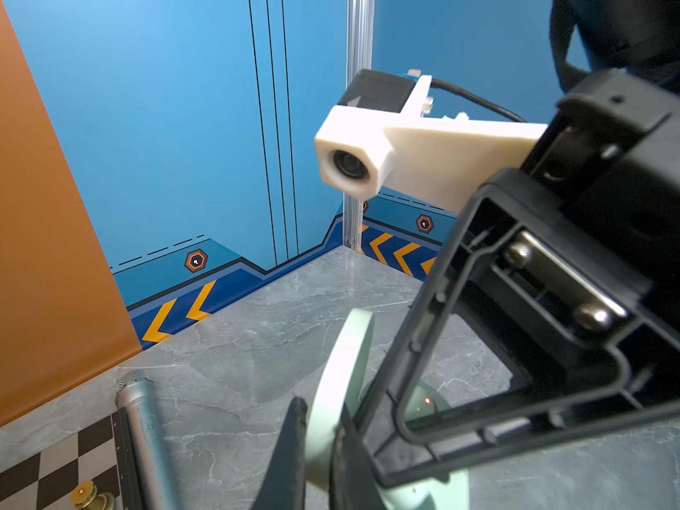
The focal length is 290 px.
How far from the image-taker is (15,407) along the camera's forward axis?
39.9 cm

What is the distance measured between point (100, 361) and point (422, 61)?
81.9 centimetres

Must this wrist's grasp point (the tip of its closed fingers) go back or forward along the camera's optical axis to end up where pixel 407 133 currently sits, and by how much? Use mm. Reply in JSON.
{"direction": "forward", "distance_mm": 20}

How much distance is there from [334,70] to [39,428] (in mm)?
802

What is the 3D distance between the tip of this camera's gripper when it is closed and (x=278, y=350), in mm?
441

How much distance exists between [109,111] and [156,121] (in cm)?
6.0

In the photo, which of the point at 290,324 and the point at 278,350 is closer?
the point at 278,350

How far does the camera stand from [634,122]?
0.068 metres

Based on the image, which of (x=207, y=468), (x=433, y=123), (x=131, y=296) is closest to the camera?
(x=433, y=123)

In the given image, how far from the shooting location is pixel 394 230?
791 mm

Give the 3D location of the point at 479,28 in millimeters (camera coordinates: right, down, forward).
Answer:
(246, -378, 523)

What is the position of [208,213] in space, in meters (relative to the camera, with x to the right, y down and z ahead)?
(-0.259, -0.076, 0.537)

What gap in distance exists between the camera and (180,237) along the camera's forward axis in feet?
1.677

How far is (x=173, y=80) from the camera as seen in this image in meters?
0.425

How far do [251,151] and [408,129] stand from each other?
1.708 feet

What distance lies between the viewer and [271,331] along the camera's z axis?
1.798 feet

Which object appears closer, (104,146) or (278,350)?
(104,146)

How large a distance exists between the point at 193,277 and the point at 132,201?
0.176m

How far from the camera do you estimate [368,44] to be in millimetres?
657

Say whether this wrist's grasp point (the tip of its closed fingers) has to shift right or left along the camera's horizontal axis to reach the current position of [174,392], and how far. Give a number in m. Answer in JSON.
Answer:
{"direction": "left", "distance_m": 0.251}

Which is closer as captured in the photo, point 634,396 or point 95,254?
point 634,396

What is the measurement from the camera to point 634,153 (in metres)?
0.069

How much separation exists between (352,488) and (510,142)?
0.105 meters

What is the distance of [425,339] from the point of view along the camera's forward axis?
8.6 cm

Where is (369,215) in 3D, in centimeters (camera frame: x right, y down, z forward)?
(7.9, -10.8, 83.2)

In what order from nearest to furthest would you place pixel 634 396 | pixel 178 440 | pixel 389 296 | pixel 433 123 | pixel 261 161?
pixel 634 396 → pixel 433 123 → pixel 178 440 → pixel 261 161 → pixel 389 296

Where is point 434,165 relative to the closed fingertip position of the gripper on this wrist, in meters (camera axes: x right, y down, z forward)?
(0.046, -0.083, 0.024)
